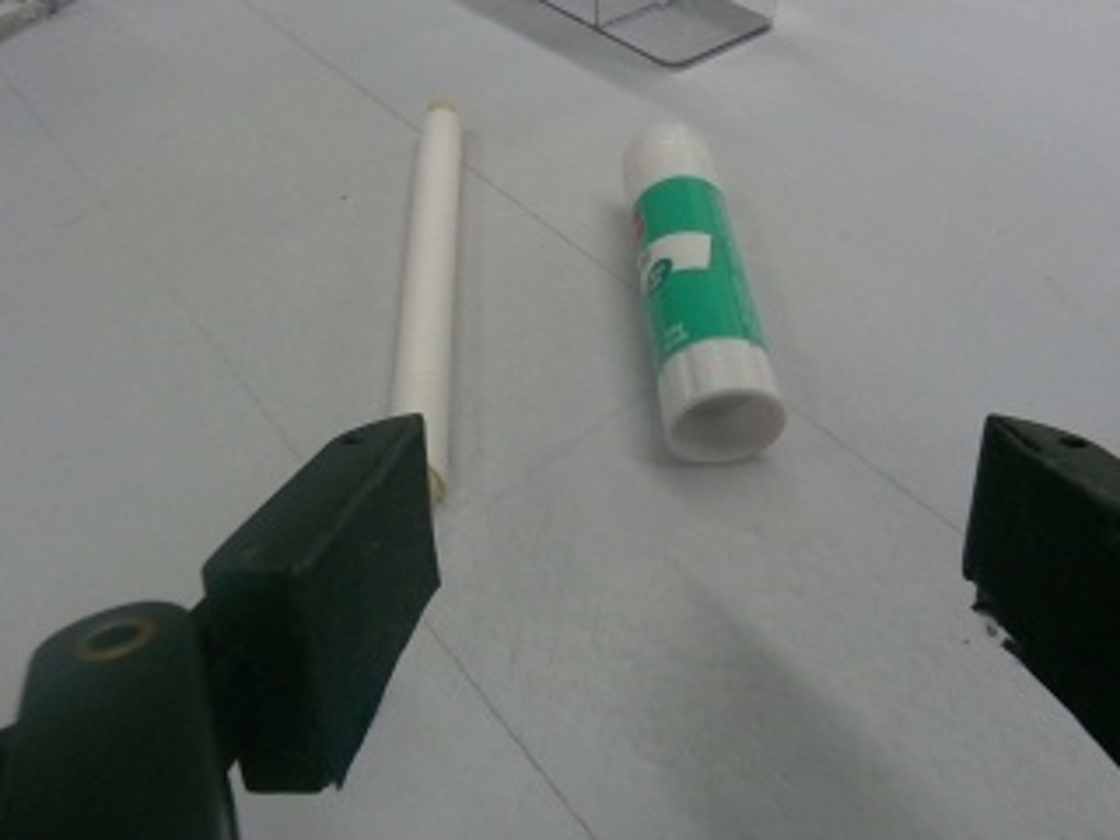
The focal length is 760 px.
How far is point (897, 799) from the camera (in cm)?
12.5
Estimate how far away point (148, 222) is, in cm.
22.0
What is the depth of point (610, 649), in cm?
14.1
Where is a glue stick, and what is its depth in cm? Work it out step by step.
Pixel: (698, 299)
Edge pixels: (641, 301), (748, 286)
Apparent span = √((748 − 641)² + (301 − 286)²) = 108 px
Physical span ≈ 2.4 cm
Distance from the camera = focal length × physical span ÷ apparent span = 760 × 2.4 ÷ 108 = 16.9 cm
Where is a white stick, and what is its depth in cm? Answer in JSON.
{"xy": [428, 264], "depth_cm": 19.3}
